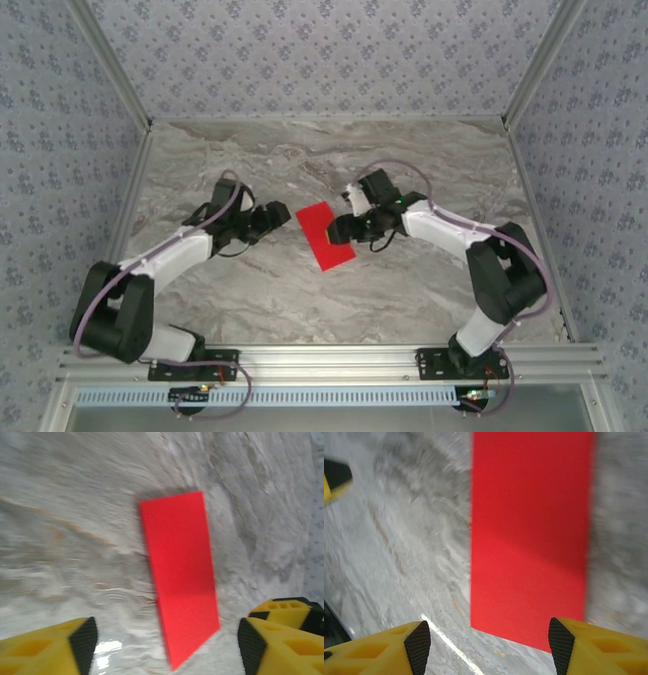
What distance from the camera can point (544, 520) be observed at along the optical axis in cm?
14.9

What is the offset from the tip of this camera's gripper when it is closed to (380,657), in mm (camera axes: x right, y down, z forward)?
(-35, -3, -31)

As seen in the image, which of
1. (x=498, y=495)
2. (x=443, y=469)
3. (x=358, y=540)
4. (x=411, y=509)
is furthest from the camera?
(x=358, y=540)

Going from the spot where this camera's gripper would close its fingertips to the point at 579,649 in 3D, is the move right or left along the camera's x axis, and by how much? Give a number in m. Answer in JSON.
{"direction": "right", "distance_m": 0.030}

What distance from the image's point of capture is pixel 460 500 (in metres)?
0.190

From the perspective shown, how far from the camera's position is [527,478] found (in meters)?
0.154

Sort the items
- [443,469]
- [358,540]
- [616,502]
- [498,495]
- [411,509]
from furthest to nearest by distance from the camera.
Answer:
[358,540] > [411,509] > [443,469] > [498,495] > [616,502]

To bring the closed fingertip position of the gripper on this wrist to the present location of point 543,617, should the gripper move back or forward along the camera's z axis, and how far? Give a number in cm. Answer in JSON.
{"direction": "forward", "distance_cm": 6.0}

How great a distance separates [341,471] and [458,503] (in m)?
0.101

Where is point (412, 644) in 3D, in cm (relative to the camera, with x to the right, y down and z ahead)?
(-2.9, 3.5, 7.6)

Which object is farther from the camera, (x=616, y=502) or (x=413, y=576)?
(x=413, y=576)

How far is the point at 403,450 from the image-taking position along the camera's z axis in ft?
0.756

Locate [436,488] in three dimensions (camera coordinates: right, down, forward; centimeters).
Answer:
(-5.2, -6.8, 20.6)

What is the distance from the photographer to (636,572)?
12.2 cm

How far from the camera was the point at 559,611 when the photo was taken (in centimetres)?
14.7

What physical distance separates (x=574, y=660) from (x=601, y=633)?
0.014 meters

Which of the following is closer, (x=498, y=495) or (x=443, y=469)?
(x=498, y=495)

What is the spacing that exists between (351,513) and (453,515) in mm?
209

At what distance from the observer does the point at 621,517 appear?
0.124 m

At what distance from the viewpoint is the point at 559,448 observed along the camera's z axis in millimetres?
140

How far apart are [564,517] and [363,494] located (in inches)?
11.04

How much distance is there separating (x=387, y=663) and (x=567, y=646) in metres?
0.062

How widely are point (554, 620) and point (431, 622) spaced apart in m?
0.172

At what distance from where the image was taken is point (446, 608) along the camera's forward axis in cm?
20.9

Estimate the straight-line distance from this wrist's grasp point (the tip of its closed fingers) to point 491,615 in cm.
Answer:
8.8

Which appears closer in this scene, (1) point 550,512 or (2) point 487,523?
(1) point 550,512

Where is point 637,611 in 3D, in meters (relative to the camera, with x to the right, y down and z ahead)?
(0.094, 0.037, 0.123)
